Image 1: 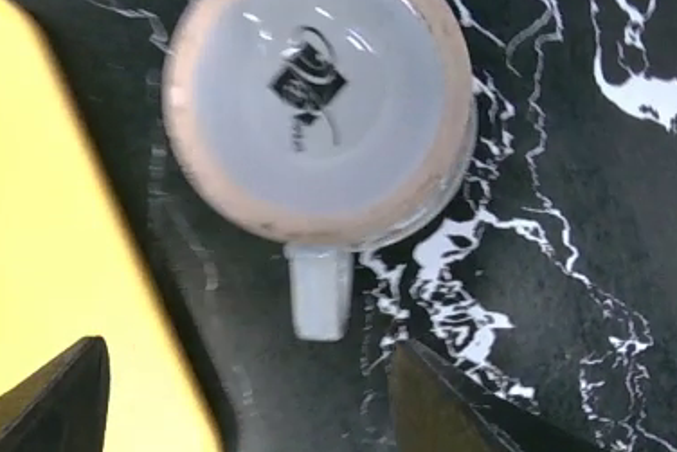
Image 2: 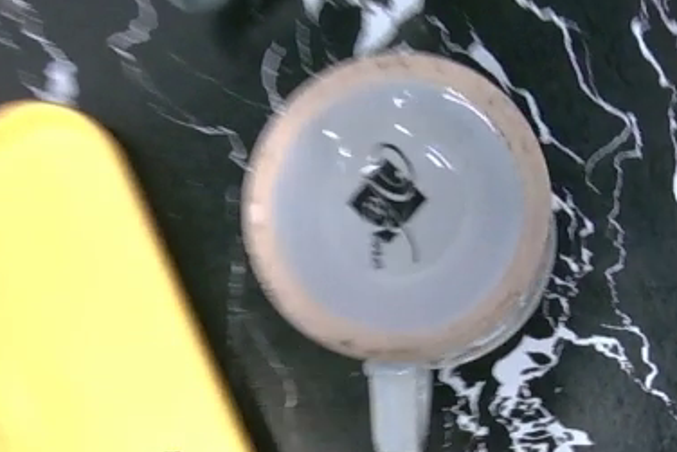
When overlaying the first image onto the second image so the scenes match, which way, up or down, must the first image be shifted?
down
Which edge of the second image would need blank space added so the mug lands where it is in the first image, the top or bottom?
bottom
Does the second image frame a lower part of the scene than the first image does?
no
